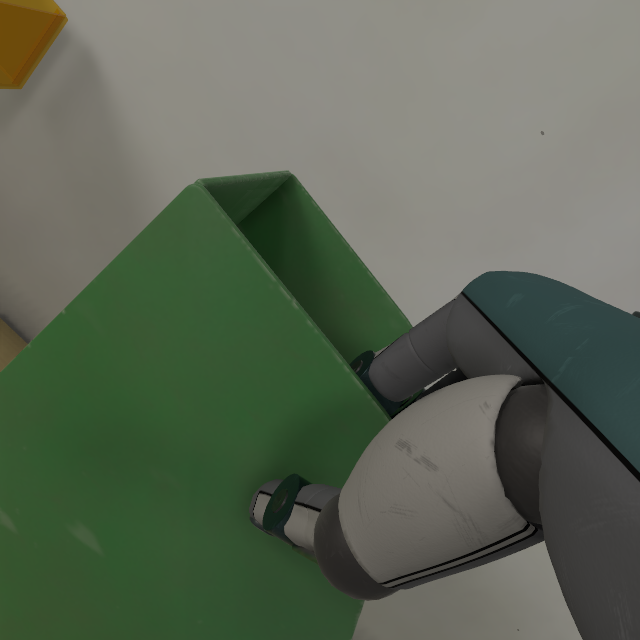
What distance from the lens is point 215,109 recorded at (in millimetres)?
361

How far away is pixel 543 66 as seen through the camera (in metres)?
0.312

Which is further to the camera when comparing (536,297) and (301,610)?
(301,610)

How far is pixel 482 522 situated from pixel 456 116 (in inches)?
12.00

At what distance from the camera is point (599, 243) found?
1.136 feet

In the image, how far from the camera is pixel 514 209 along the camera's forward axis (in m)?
0.348

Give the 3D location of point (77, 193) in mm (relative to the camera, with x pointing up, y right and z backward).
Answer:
(99, -190, -407)

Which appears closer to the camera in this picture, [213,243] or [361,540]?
[361,540]

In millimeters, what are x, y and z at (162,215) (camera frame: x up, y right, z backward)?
(30, -45, -148)

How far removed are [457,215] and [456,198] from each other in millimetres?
12

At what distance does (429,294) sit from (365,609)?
349mm

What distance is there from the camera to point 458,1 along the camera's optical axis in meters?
0.308

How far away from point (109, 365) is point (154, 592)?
0.091m

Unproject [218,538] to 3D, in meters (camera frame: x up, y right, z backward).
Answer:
(-0.075, -0.035, -0.179)

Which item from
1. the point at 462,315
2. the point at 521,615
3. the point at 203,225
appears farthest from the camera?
the point at 521,615

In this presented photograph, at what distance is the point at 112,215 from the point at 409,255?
233mm

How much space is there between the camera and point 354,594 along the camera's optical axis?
0.345 ft

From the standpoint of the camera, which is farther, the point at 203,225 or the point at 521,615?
the point at 521,615

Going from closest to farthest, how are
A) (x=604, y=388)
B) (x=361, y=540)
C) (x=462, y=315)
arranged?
(x=604, y=388) < (x=361, y=540) < (x=462, y=315)

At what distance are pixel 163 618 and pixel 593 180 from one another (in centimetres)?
33.7

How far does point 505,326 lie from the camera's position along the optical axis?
10.2 cm

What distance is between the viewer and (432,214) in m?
0.360

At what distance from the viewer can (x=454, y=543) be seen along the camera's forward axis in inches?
3.37
